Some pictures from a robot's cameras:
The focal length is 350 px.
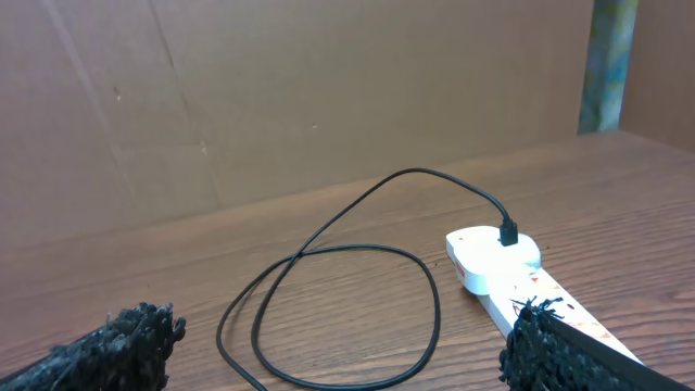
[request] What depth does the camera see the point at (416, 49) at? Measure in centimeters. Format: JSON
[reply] {"answer_cm": 56.0}
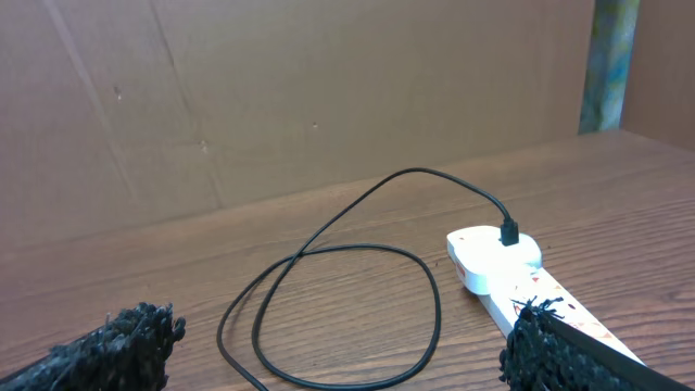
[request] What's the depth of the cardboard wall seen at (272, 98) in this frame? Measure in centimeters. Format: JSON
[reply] {"answer_cm": 57.3}
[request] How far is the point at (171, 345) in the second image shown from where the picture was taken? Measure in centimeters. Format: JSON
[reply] {"answer_cm": 9.6}
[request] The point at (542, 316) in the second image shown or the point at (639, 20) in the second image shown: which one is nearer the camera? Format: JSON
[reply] {"answer": "point at (542, 316) in the second image shown"}
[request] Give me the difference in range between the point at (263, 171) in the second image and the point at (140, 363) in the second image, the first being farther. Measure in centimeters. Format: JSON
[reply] {"answer_cm": 54.1}
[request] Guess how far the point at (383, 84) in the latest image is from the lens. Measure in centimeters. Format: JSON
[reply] {"answer_cm": 57.8}
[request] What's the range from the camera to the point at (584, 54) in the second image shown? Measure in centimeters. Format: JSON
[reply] {"answer_cm": 58.3}
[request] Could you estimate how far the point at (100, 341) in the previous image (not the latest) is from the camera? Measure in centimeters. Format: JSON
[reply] {"answer_cm": 6.8}
